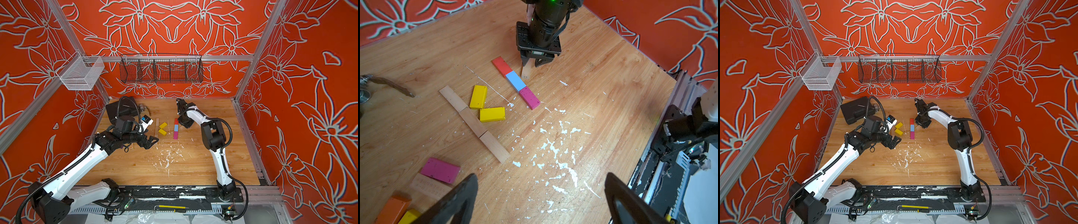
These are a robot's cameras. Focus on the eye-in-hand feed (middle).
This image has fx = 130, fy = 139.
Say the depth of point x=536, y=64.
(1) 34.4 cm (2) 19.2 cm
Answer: (1) 34.4 cm
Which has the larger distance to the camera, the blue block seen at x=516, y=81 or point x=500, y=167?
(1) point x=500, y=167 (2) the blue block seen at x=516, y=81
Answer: (2) the blue block seen at x=516, y=81
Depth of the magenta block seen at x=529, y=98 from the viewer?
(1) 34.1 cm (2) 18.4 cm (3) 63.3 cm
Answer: (1) 34.1 cm
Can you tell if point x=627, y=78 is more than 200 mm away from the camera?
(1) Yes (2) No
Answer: (1) Yes
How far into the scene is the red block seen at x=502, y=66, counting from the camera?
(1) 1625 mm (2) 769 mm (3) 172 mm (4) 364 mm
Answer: (4) 364 mm
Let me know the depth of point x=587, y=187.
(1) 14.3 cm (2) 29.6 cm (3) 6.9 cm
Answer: (2) 29.6 cm
